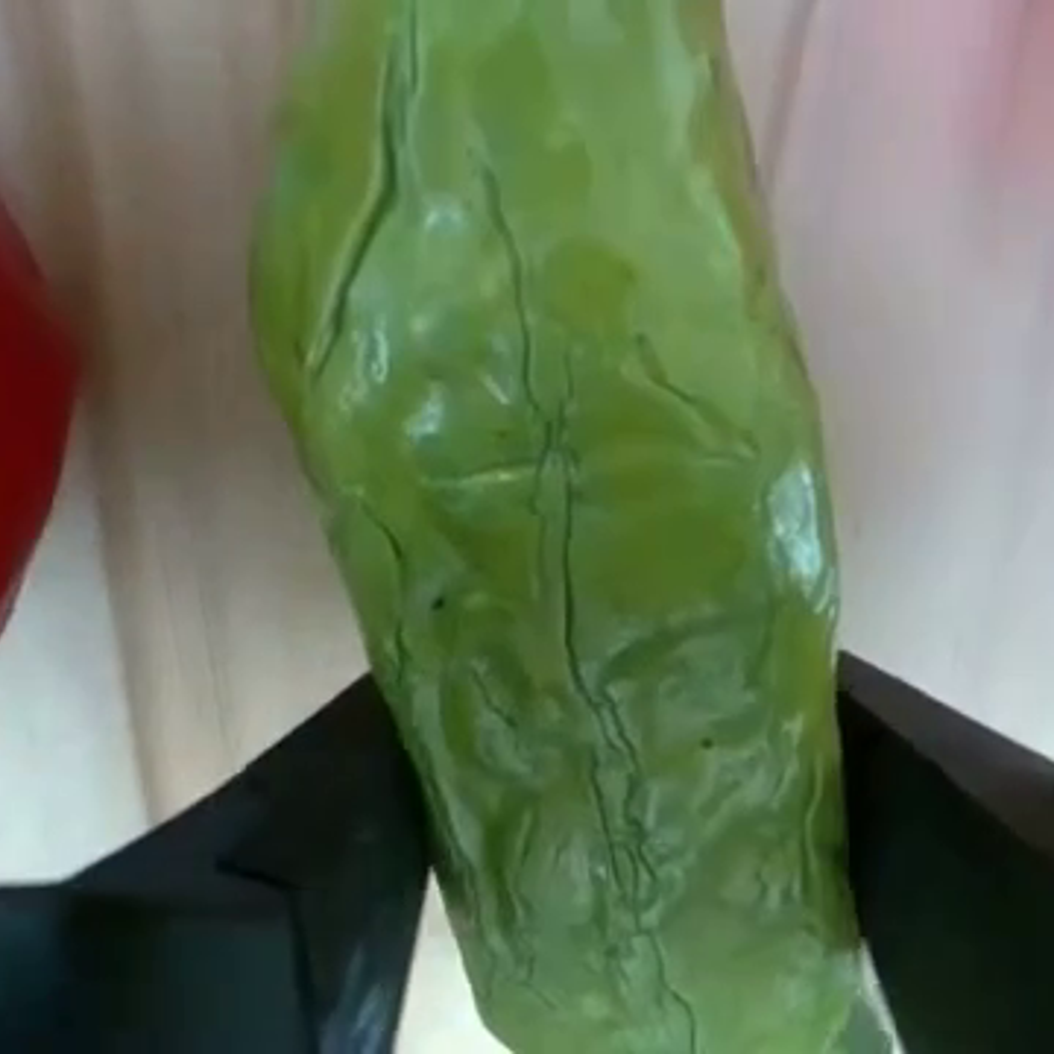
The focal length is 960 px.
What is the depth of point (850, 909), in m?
0.091
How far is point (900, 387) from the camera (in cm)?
11.5
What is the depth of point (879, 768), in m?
0.086
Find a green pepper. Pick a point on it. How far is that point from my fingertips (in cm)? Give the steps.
Where the fingertips would meet: at (628, 694), depth ~ 10.9 cm
Green pepper: at (537, 376), depth ~ 7.1 cm
Forward = object depth - fingertip depth = 7.1 - 10.9 = -3.8 cm
Right of the fingertips ~ -1.0 cm
Down from the fingertips ~ -3.0 cm
Total distance = sqrt(forward**2 + right**2 + down**2) = sqrt((-3.8)**2 + (-1.0)**2 + (-3.0)**2) = 4.9 cm
